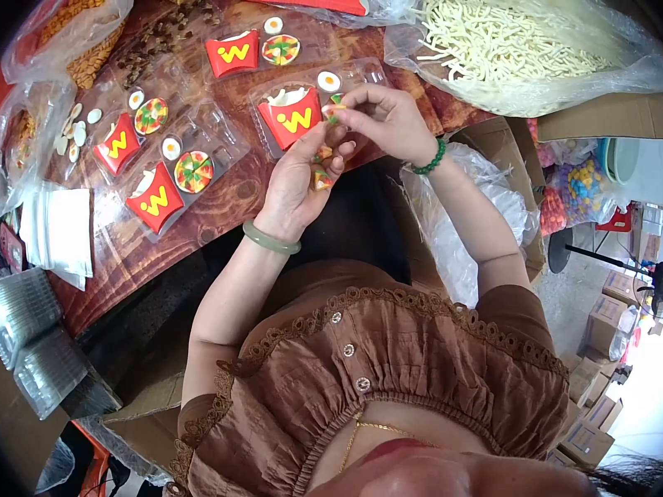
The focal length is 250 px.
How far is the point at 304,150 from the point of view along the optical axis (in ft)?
0.840

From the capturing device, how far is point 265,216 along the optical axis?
263 millimetres

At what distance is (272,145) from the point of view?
12.23 inches

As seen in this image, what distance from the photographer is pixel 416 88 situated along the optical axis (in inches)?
13.37

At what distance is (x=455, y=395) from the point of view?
0.158m

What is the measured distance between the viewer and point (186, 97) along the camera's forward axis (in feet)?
0.910

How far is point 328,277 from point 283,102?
0.286 m

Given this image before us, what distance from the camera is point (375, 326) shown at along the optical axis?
0.214 meters

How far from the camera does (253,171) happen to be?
33.1 cm

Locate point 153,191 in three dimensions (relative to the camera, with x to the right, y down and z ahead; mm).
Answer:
(-241, -78, 277)

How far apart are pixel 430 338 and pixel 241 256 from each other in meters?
0.217

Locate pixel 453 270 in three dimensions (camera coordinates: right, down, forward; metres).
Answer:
(0.300, 0.054, 0.573)

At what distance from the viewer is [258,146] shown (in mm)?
320

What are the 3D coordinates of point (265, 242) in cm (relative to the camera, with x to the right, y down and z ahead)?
(-7.3, -0.7, 27.6)

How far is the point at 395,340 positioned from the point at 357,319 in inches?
1.54
